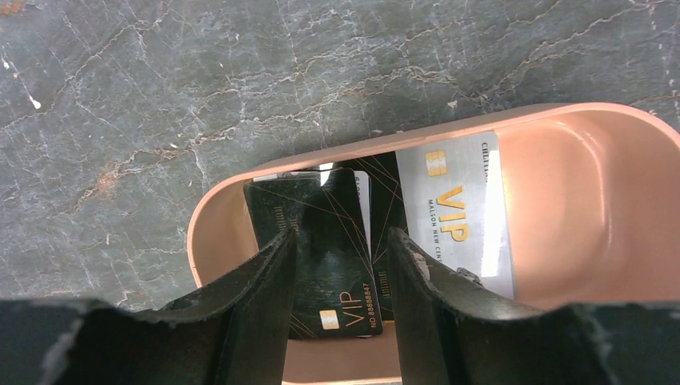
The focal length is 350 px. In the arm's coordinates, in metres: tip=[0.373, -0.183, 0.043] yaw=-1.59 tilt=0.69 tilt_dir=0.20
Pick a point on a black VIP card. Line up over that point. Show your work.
Black VIP card: at (305, 202)
Spot straight below the gripper: (345, 229)
Gap right in the image ≈ -0.018 m
Gap up in the image ≈ 0.013 m
Image right, in the arm's axes = (cos(yaw), sin(yaw)) = (cos(-1.59), sin(-1.59)) = (-0.019, -1.000)
Image up, in the arm's axes = (-sin(yaw), cos(yaw)) = (1.000, -0.019)
Move = gap right × image right + gap up × image up = -0.018 × (-0.019, -1.000) + 0.013 × (1.000, -0.019) = (0.013, 0.018) m
New position = tip + move = (0.373, -0.183) + (0.013, 0.018) = (0.386, -0.165) m
Distance to move = √(0.013² + 0.018²) = 0.022 m
Lined up before the move (within 0.02 m)? 0.022 ≥ 0.02, so no
